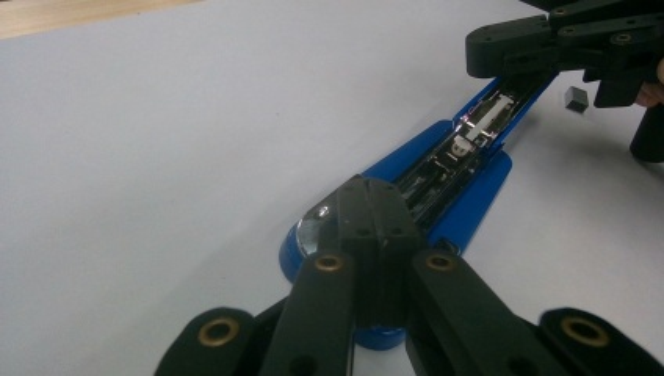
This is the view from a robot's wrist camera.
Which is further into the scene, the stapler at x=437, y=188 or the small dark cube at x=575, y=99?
The small dark cube.
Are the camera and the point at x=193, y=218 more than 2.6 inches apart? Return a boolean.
True
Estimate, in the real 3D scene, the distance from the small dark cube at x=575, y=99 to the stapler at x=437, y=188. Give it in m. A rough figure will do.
0.20 metres.
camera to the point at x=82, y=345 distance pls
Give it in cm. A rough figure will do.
10 centimetres.
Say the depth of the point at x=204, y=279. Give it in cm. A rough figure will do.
12 centimetres.
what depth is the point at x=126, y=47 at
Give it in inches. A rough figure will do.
8 inches.
